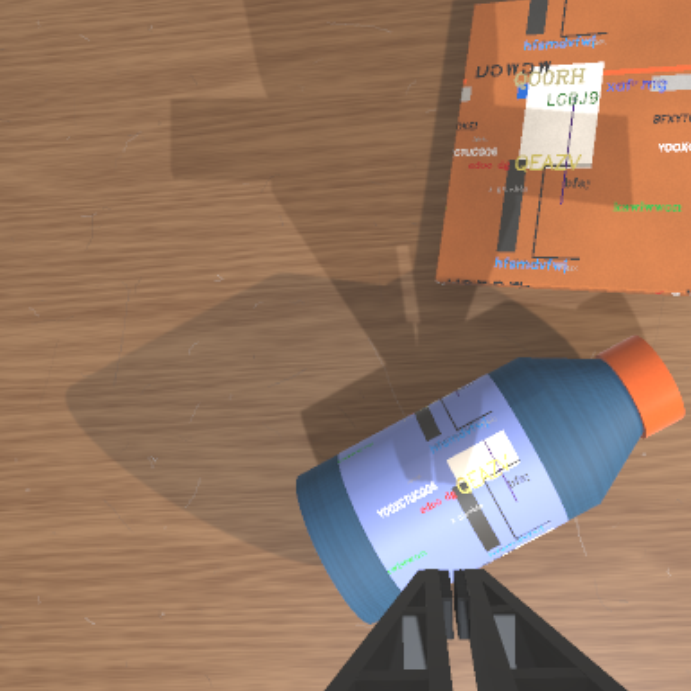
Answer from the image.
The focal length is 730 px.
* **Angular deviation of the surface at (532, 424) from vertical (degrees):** 79°
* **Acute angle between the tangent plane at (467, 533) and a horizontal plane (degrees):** 32°
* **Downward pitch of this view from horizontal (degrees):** 76°
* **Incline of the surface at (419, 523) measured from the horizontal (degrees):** 10°
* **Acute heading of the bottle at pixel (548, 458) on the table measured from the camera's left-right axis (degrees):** 27°
